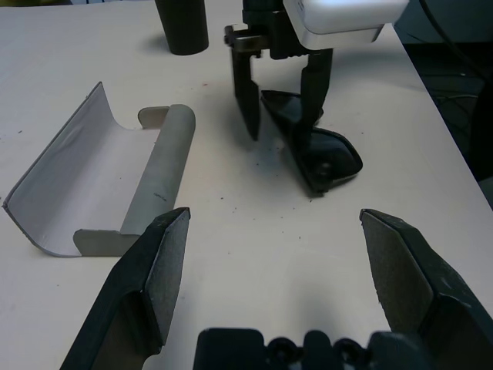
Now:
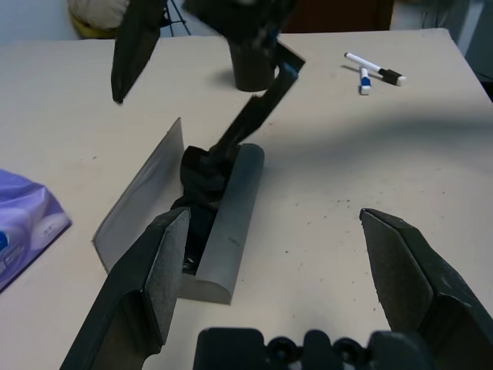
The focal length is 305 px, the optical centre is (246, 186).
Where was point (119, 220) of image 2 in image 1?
[37, 186]
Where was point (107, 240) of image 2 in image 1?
[23, 205]
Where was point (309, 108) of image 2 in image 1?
hidden
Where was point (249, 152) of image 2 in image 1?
[178, 113]
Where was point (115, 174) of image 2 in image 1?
[39, 146]
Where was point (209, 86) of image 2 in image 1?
[141, 52]
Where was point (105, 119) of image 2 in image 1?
[26, 91]
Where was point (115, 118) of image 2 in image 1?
[38, 89]
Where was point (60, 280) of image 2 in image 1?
out of view
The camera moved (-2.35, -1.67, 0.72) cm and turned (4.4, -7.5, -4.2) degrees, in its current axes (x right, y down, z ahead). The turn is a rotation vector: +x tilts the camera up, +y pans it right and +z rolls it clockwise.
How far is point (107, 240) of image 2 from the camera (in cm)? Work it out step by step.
Match in image 1: (23, 205)
Lens distortion: small
Corrected for the turn = (23, 205) rotated by (-4.4, 7.5, 4.2) degrees = (77, 212)
Parallax in x = 77 - 107 = -30 px
Pixels from centre = 77 - 246 = -169 px
Depth = (focal length * move right - pixels from centre * move ahead) / parallax = (305 * (-2.35) - (-169) * 0.72) / (-30) = (-716.75 - (-121.68)) / (-30) = -595.07 / (-30) = 19.8 cm
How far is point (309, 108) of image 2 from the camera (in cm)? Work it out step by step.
Match in image 1: hidden, so can't triangulate
Depth by eye ≈ 37.9 cm
